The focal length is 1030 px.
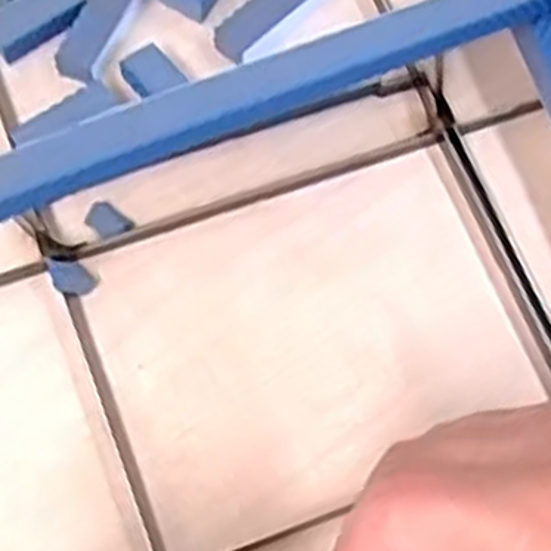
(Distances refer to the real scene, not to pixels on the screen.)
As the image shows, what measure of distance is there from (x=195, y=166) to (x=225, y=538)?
10.4 centimetres

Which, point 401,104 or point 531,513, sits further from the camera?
point 401,104

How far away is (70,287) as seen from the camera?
0.865 ft

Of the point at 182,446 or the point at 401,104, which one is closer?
the point at 182,446

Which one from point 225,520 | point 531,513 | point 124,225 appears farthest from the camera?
point 124,225

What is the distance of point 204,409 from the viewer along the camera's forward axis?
0.257 metres

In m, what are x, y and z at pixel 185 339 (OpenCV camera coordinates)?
(-0.023, 0.016, 0.264)

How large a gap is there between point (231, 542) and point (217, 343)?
0.166 feet

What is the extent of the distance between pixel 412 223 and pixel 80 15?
110 millimetres

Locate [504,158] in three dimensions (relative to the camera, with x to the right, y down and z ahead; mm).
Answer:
(64, -33, 292)

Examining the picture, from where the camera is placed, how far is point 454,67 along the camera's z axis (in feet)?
0.995

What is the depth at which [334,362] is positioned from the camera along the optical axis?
263 millimetres

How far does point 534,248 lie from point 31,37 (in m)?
0.152

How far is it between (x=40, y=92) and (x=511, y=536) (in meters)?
0.190

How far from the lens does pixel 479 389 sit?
10.44 inches

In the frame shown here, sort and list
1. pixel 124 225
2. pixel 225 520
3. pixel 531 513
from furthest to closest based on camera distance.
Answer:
pixel 124 225 → pixel 225 520 → pixel 531 513

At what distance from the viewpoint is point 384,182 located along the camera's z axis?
0.935ft

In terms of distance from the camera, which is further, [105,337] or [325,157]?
[325,157]

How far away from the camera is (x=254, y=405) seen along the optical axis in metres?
0.258

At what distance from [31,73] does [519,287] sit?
0.149m

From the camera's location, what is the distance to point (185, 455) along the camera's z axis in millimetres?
253

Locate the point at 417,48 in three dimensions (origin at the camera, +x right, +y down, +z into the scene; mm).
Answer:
(38, -61, 281)

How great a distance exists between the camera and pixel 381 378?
264mm
